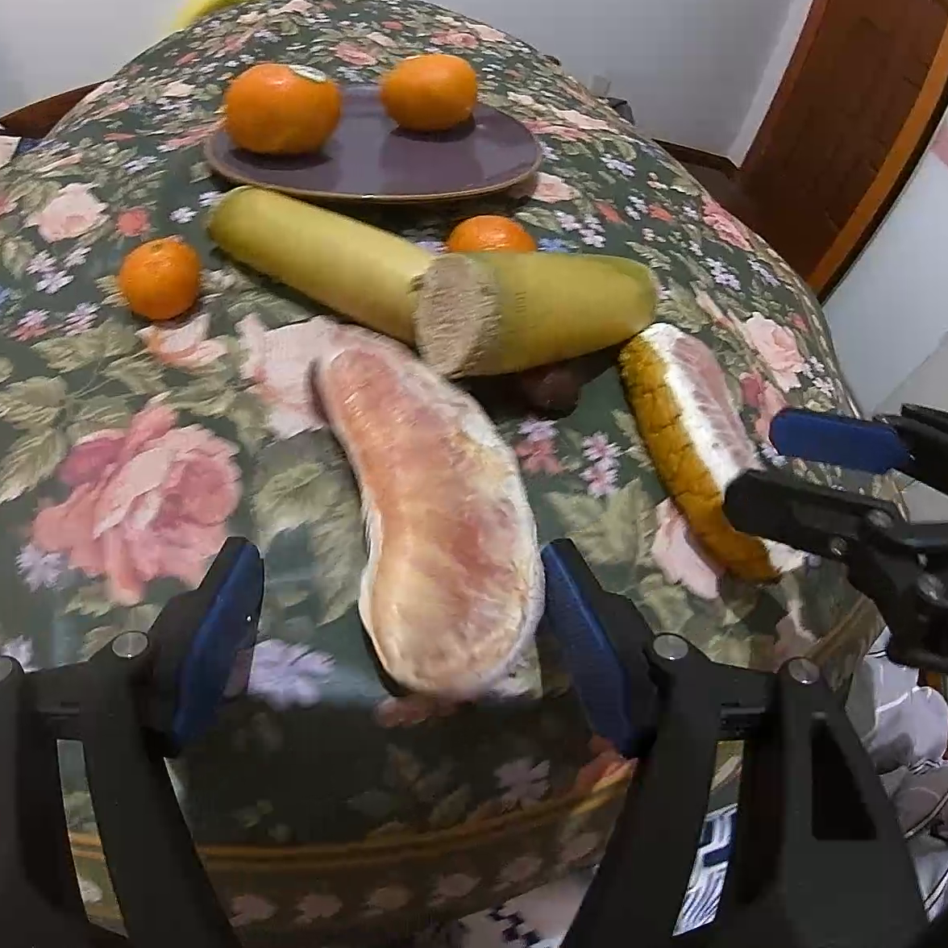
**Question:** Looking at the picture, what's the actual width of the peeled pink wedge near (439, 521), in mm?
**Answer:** 39

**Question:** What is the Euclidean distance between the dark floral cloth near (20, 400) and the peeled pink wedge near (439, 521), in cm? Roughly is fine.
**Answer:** 14

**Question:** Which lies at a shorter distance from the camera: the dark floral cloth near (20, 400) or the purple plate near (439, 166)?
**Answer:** dark floral cloth

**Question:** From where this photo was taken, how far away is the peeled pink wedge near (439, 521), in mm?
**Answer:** 107

